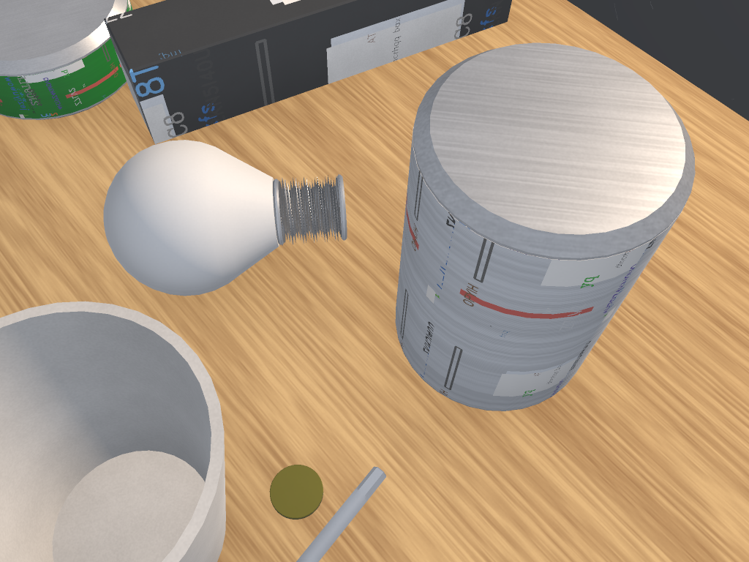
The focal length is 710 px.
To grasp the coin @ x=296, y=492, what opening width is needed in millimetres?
18
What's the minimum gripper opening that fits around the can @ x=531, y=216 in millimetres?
73
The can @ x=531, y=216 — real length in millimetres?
123
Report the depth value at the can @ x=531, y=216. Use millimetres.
170
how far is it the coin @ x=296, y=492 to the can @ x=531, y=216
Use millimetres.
130
